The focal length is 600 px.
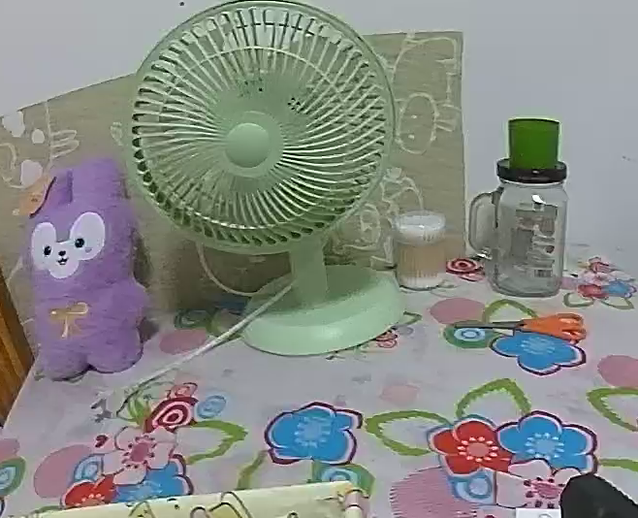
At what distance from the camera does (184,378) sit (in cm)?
55.5

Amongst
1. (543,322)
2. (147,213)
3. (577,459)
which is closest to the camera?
(577,459)

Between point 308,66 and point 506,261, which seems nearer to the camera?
point 308,66

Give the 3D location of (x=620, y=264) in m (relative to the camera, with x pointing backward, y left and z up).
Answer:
(-0.770, -0.418, 0.010)

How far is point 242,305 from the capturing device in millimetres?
684

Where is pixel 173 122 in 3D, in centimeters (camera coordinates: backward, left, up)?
(-45.6, 11.6, 11.2)

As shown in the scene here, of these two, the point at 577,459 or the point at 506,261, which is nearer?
the point at 577,459

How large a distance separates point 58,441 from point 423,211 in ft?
1.55

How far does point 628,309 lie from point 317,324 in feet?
1.05

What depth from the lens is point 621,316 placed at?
1.794 ft

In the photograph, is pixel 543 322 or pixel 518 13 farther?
pixel 518 13

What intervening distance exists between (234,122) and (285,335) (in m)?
0.22

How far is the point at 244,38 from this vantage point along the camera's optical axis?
43.2 centimetres

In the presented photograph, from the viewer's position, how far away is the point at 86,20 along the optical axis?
58.5 centimetres

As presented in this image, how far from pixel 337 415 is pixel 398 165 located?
1.107ft

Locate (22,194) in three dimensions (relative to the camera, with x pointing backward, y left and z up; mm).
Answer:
(-634, 342, 97)

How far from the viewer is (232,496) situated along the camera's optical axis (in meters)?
0.25

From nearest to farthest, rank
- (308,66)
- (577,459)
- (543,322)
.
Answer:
(577,459) < (308,66) < (543,322)

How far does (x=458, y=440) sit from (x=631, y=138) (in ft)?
1.72

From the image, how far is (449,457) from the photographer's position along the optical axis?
0.39 meters

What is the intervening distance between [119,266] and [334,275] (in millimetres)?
233

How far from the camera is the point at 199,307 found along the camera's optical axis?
2.295 ft

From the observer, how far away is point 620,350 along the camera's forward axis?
0.49 meters
